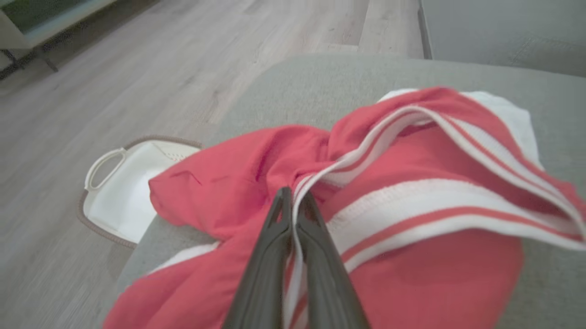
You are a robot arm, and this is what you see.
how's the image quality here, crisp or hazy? It's a bit hazy and soft, with washed-out contrast.
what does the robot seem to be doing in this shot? It looks like it's handling a crumpled piece of clothing, maybe to pick it up or fold it.
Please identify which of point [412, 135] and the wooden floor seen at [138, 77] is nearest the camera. point [412, 135]
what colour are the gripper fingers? dark grey
